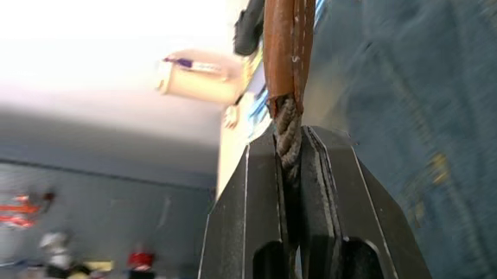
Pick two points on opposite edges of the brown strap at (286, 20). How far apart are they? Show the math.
Physical size ≈ 1.1 cm
Edge pixels: (264, 19), (313, 23)
Apparent size = √((313 − 264)² + (23 − 19)²) = 49 px
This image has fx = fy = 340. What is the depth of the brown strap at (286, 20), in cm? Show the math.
Depth = focal length × physical size / apparent size = 340 × 1.1 / 49 = 7.6 cm
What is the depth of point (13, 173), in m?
0.825
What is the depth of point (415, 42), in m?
0.262
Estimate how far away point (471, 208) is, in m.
0.192
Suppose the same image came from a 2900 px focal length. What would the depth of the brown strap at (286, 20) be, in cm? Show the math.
Depth = focal length × physical size / apparent size = 2900 × 1.1 / 49 = 65.1 cm
